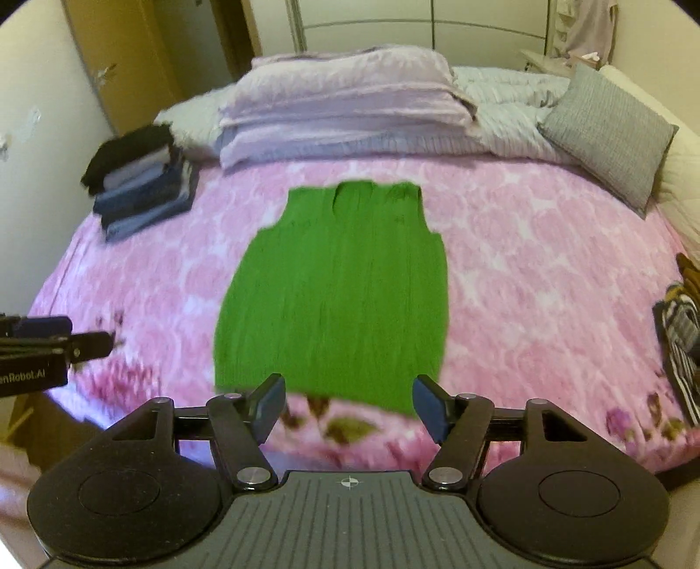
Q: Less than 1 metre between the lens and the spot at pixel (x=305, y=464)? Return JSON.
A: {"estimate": true}
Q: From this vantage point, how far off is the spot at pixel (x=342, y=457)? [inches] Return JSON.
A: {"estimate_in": 16.7}
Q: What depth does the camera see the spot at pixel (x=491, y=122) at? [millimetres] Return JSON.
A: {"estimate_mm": 745}
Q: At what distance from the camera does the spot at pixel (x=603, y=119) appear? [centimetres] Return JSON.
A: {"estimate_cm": 60.5}
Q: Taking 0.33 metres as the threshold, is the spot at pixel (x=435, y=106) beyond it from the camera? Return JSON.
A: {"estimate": true}
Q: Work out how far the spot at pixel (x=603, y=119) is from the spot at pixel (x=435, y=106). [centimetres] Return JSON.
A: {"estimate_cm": 51.1}
